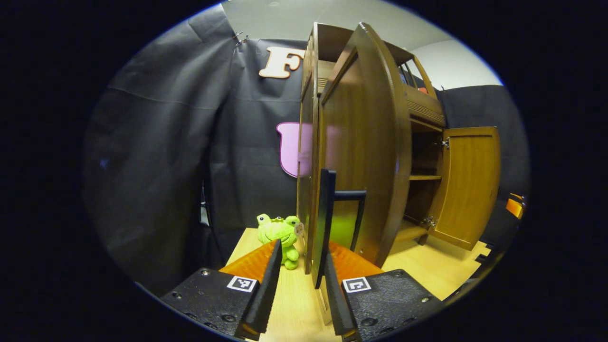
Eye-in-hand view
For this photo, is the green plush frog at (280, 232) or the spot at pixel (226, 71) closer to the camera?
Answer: It looks like the green plush frog at (280, 232) is nearer.
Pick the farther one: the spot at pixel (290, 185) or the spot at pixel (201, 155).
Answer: The spot at pixel (290, 185) is deeper.
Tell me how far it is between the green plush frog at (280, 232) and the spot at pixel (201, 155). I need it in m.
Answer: ~0.369 meters
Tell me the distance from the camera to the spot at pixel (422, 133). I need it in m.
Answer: I'd say 0.486 meters.
